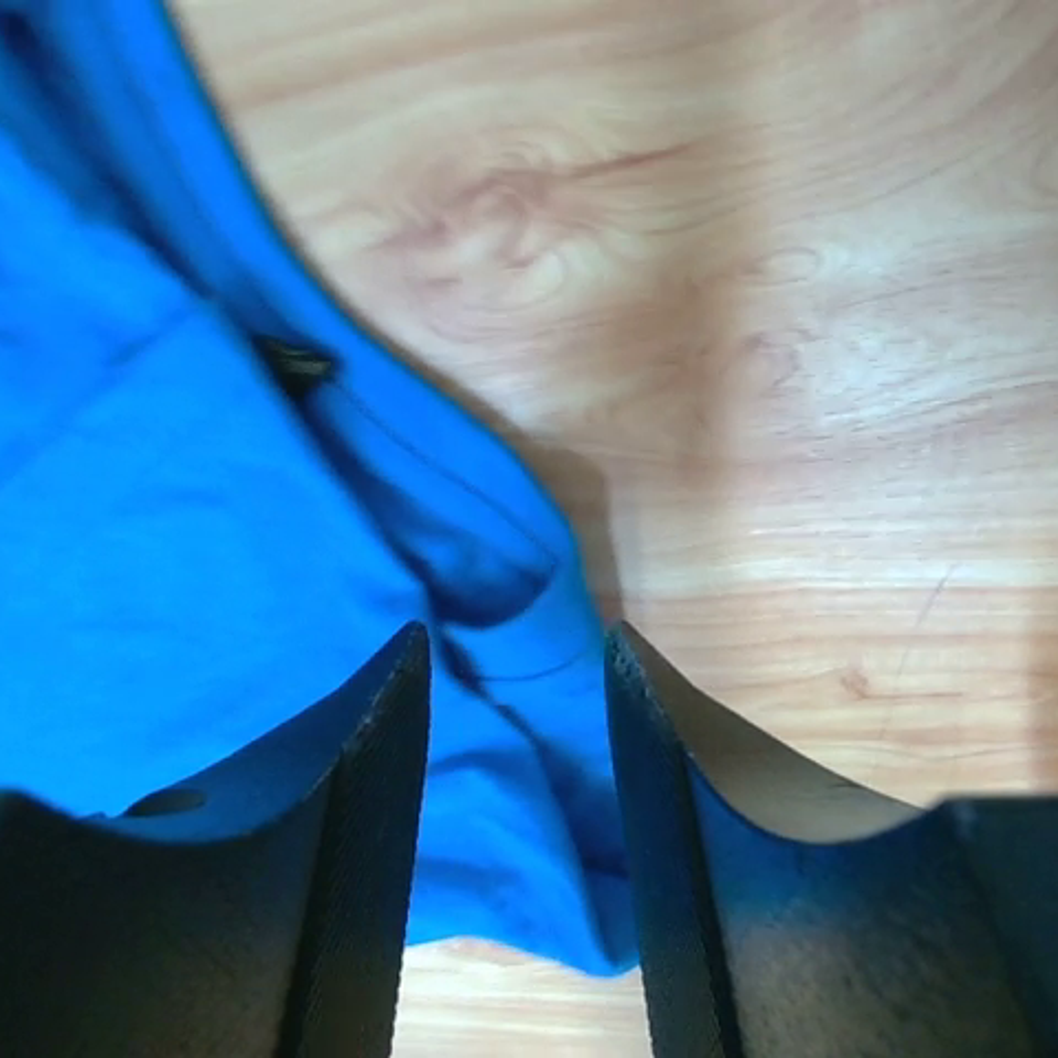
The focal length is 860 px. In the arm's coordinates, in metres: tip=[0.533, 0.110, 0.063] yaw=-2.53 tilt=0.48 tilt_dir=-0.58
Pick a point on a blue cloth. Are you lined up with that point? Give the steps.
Blue cloth: at (109, 560)
Where the gripper would land: (551, 553)
Offset right in the picture ≈ -0.108 m
Offset up in the picture ≈ -0.012 m
Picture right, in the arm's axes = (cos(yaw), sin(yaw)) = (cos(-2.53), sin(-2.53)) = (-0.819, -0.574)
Picture up, in the arm's axes = (-sin(yaw), cos(yaw)) = (0.574, -0.819)
Move = offset right × picture right + offset up × picture up = -0.108 × (-0.819, -0.574) + (-0.012) × (0.574, -0.819) = (0.082, 0.072) m
Goal = tip + move = (0.533, 0.110) + (0.082, 0.072) = (0.615, 0.182) m
Length of the move = √(0.082² + 0.072²) = 0.109 m
Lined up (within 0.02 m)? 0.109 ≥ 0.02, so no
